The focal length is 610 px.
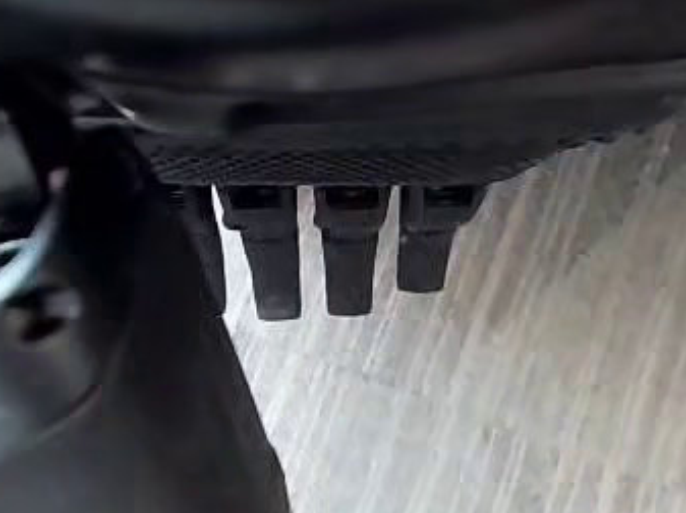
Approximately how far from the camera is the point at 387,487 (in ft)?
1.91

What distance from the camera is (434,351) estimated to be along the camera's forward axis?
610mm

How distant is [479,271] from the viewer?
0.63 metres

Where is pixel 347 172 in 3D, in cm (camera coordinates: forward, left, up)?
(8.8, -0.1, 1.2)

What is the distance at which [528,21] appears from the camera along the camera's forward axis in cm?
5.7

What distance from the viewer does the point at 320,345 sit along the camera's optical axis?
0.61 metres

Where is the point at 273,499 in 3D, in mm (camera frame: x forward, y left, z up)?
(91, 10, -36)

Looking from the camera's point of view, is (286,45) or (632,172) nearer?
(286,45)

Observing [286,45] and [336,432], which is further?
[336,432]

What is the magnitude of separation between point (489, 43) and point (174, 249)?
41 mm

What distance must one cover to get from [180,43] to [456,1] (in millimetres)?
25

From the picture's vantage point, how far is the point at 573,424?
590 millimetres

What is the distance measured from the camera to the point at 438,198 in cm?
14.7

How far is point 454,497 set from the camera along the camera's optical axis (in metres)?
0.58

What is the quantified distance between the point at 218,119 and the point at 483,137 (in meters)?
0.03

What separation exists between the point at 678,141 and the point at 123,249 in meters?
0.71

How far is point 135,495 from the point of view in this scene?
2.60 inches

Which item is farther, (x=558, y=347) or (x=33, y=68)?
(x=558, y=347)

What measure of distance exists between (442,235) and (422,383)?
45.7 centimetres

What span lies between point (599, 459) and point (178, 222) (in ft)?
1.97

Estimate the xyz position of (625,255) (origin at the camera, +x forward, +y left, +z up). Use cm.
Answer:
(62.8, -28.5, 0.1)
